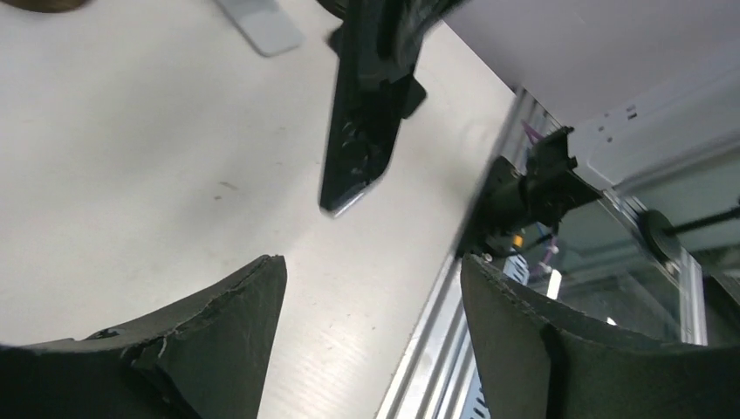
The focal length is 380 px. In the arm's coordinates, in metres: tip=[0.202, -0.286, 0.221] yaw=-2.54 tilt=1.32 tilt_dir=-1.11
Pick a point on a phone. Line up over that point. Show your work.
Phone: at (362, 140)
Going straight down, the gripper lands at: (251, 319)
Error right in the image ≈ 0.008 m
Error up in the image ≈ 0.074 m
Image right, in the arm's axes = (cos(yaw), sin(yaw)) = (cos(-2.54), sin(-2.54)) = (-0.824, -0.566)
Image up, in the arm's axes = (-sin(yaw), cos(yaw)) = (0.566, -0.824)
Move = error right × image right + error up × image up = 0.008 × (-0.824, -0.566) + 0.074 × (0.566, -0.824) = (0.035, -0.066) m
Goal = tip + move = (0.202, -0.286) + (0.035, -0.066) = (0.237, -0.352) m
Distance to move = √(0.035² + (-0.066)²) = 0.075 m
Already lined up (within 0.02 m)? 0.075 ≥ 0.02, so no
